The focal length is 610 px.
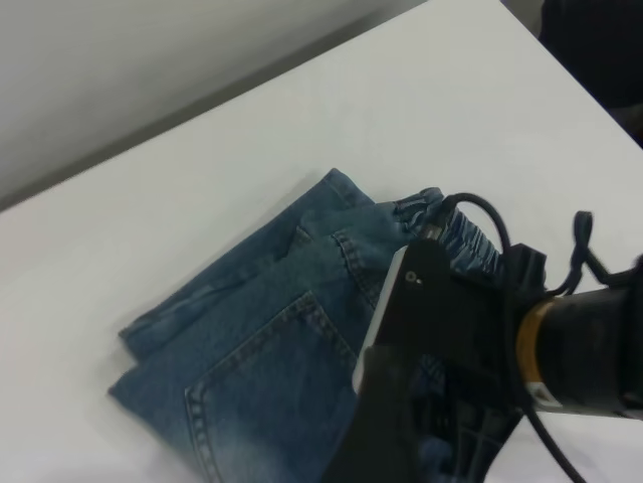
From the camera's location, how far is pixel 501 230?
505 millimetres

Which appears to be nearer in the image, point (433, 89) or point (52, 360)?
point (52, 360)

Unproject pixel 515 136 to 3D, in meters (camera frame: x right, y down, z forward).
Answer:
(0.172, -0.104, 0.570)

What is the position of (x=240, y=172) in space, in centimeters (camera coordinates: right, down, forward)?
(-6.8, -5.9, 47.7)

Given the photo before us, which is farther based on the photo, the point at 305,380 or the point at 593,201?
the point at 593,201

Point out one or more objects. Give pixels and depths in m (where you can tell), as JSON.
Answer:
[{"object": "pants", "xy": [261, 352]}, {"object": "waistband", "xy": [467, 242], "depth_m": 0.482}]

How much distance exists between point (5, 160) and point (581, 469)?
480 mm

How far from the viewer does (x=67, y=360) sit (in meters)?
0.380

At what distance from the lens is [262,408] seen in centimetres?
38.8

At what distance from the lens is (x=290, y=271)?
0.434 metres

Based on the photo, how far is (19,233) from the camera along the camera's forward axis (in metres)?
0.409

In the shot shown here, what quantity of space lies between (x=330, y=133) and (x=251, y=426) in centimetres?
25.2

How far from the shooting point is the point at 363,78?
558 millimetres

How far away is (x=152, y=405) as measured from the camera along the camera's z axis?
375 mm

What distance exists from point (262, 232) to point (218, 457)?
6.23 inches

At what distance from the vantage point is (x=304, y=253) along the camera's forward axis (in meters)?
0.443

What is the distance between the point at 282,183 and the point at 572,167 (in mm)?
274

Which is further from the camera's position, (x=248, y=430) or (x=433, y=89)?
(x=433, y=89)
